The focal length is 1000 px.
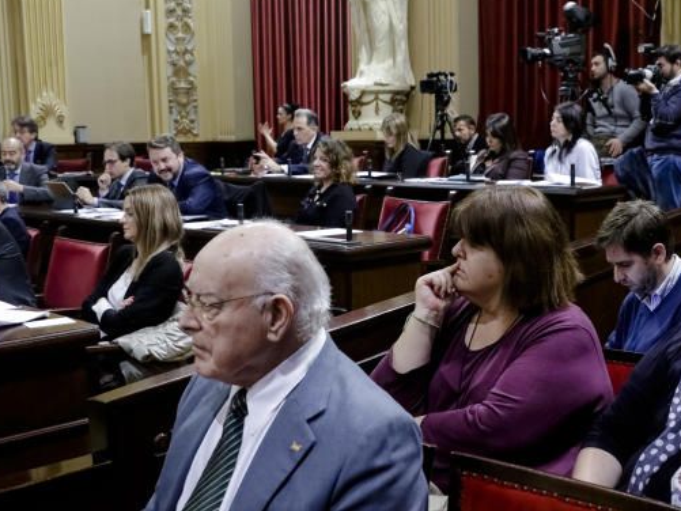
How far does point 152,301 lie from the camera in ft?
11.5

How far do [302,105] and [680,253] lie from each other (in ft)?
19.4

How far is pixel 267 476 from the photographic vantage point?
141 cm

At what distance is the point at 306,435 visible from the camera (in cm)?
141

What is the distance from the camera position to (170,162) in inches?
234

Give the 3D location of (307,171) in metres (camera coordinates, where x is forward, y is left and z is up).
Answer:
(7.58, 0.24, 0.63)

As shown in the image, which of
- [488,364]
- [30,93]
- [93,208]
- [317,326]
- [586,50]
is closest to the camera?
[317,326]

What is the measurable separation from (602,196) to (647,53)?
1326 mm

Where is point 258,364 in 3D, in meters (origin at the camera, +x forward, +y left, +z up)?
(1.52, 0.12, -0.16)

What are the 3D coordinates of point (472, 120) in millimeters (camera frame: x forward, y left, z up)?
(7514, -1002, 1027)

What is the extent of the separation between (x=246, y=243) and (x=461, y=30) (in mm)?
7438

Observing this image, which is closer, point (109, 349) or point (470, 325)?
point (470, 325)

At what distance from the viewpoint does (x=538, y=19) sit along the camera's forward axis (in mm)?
8368

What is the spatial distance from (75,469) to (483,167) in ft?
16.0

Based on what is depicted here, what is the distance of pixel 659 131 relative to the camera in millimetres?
5888

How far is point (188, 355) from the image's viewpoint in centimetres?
350

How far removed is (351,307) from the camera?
14.1 ft

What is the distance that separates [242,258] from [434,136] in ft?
22.7

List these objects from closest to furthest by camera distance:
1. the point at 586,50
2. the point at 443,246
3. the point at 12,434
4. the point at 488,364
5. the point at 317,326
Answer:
1. the point at 317,326
2. the point at 488,364
3. the point at 12,434
4. the point at 443,246
5. the point at 586,50

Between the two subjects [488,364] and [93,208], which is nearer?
[488,364]

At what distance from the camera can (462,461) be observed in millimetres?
1495

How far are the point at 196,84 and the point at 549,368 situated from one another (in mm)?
9383

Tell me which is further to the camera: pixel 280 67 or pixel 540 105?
pixel 280 67
